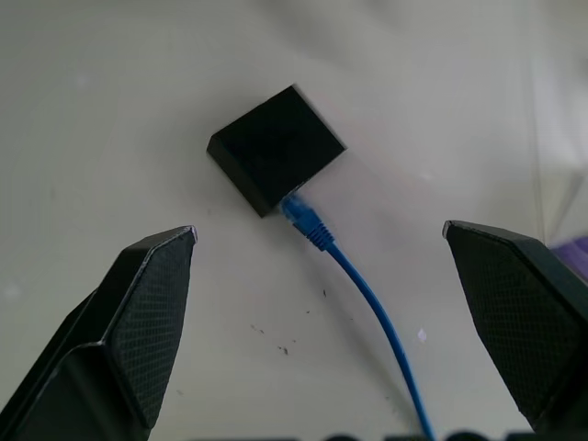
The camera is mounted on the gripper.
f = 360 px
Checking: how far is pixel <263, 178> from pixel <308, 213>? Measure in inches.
Roughly 1.1 inches.
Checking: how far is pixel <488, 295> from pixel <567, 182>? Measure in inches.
Roughly 10.5 inches.
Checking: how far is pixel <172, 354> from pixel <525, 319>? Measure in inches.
Roughly 2.9 inches.
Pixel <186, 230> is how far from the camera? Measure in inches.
It's 4.0 inches away.
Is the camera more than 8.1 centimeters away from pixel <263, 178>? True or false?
true
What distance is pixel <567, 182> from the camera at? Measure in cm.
Roughly 27.9 centimeters from the viewpoint.
